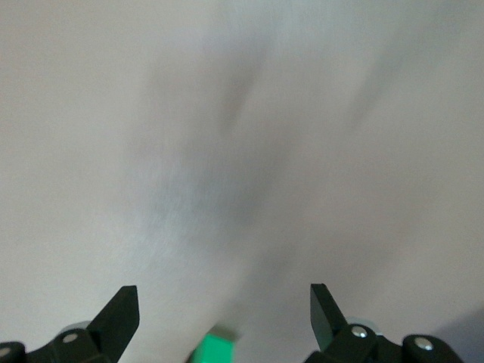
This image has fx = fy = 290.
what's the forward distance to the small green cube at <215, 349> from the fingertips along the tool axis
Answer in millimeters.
151 mm
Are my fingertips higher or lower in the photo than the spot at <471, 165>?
Lower
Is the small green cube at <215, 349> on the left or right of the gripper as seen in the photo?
Left
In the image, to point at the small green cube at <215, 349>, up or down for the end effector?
Down
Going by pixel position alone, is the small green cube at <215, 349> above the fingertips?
No
